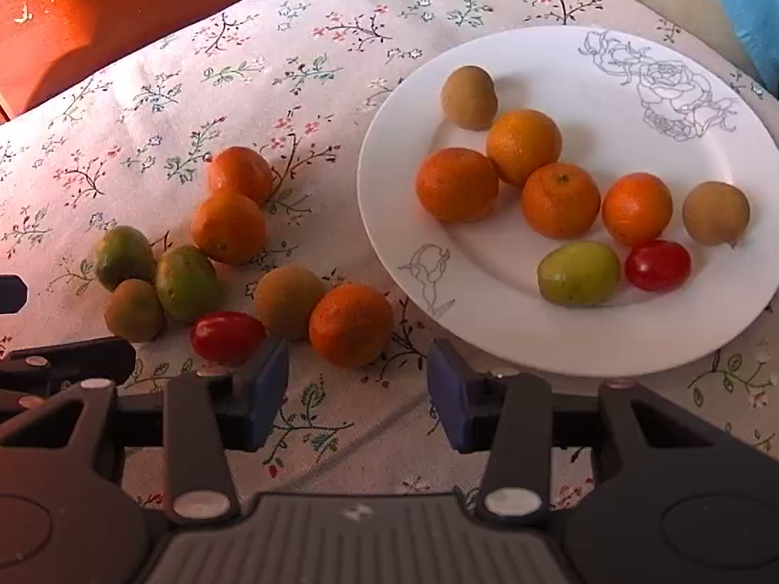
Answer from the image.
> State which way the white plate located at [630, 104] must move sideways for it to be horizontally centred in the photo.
Left
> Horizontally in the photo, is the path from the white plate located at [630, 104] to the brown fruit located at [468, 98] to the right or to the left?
Left
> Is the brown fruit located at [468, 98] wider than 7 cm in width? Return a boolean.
False
